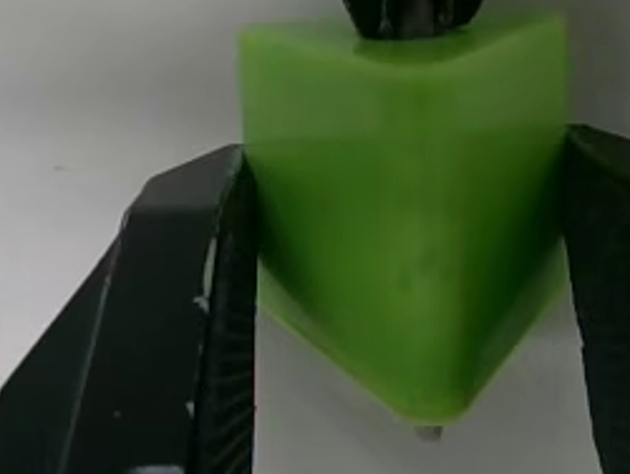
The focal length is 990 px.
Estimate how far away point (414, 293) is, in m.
0.08
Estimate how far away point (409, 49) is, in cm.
8.2
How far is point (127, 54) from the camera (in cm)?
10.6
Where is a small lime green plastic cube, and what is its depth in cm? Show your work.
Location: (401, 180)
Edges: (404, 43), (415, 421)
Span in pixels = sqrt((415 - 404)**2 + (421 - 43)**2) = 378 px
Actual span ~ 3.1 cm
Depth = focal length * actual span / span in pixels = 990 * 3.1 / 378 = 8.1 cm
